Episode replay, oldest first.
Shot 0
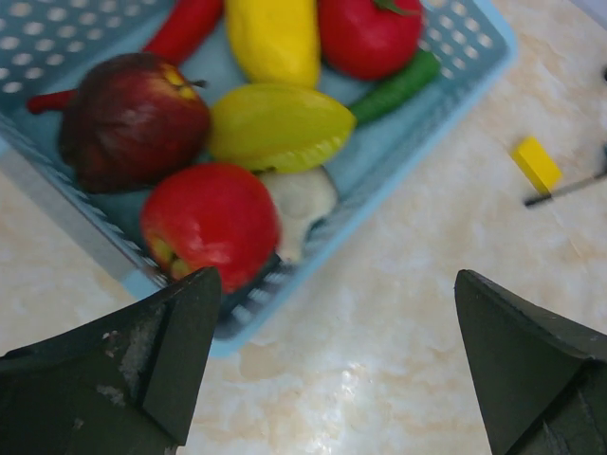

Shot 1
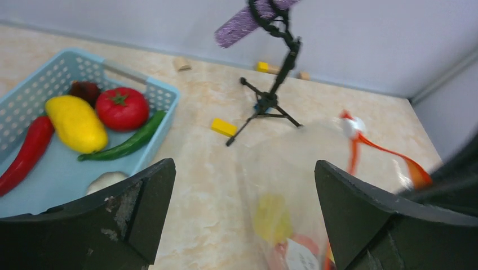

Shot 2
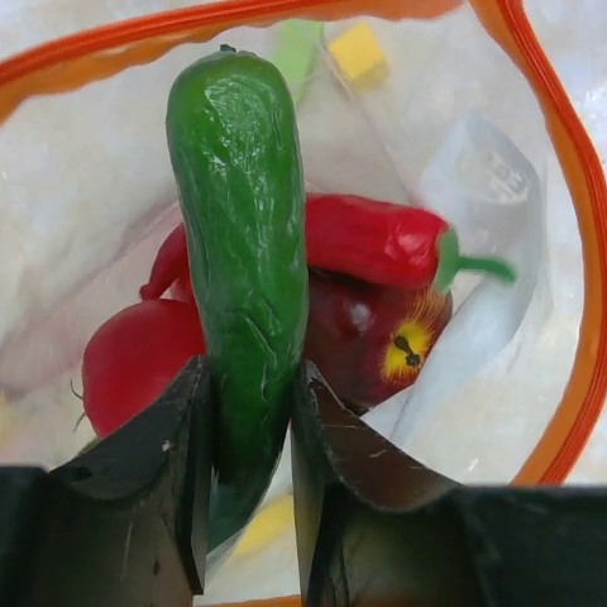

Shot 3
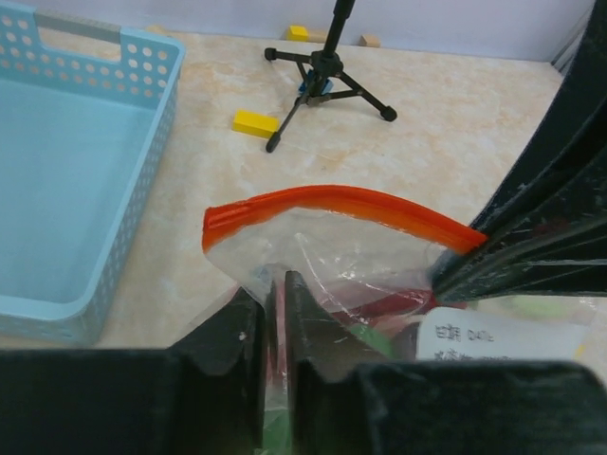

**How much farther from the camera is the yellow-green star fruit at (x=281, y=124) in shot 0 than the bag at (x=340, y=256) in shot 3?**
109 mm

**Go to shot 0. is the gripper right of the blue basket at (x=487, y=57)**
No

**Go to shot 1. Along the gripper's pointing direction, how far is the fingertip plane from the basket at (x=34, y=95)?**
207 mm

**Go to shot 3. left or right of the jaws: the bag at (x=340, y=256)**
Right

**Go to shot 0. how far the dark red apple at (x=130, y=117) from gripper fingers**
148 mm

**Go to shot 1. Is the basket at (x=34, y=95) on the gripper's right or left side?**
Left

